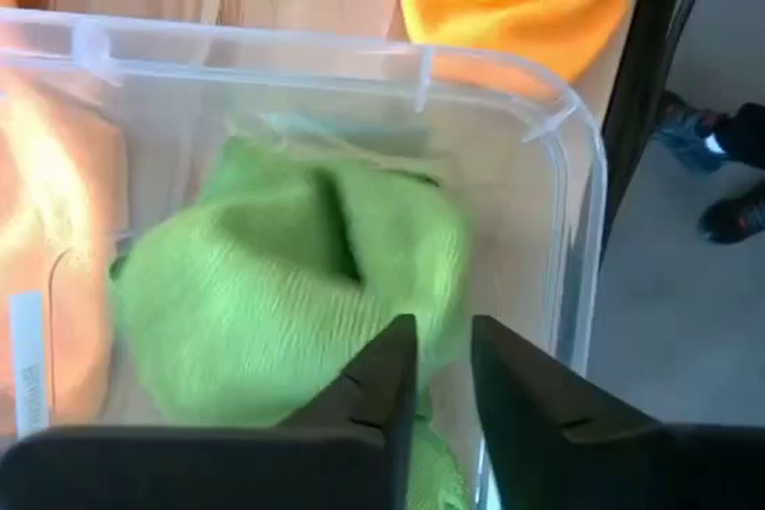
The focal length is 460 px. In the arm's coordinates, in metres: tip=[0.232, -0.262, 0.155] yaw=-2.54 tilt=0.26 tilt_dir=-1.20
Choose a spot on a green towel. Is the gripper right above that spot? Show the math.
Green towel: pixel (292, 289)
Where the gripper would land: (408, 265)
Gap right in the image ≈ -0.047 m
Gap up in the image ≈ 0.003 m
Image right, in the arm's axes = (cos(yaw), sin(yaw)) = (cos(-2.54), sin(-2.54)) = (-0.824, -0.566)
Image up, in the arm's axes = (-sin(yaw), cos(yaw)) = (0.566, -0.824)
Move = gap right · image right + gap up · image up = -0.047 · (-0.824, -0.566) + 0.003 · (0.566, -0.824) = (0.040, 0.024) m
New position = tip + move = (0.232, -0.262) + (0.040, 0.024) = (0.272, -0.238) m
Length of the move = √(0.040² + 0.024²) = 0.047 m
Lined up (within 0.02 m)? 0.047 ≥ 0.02, so no
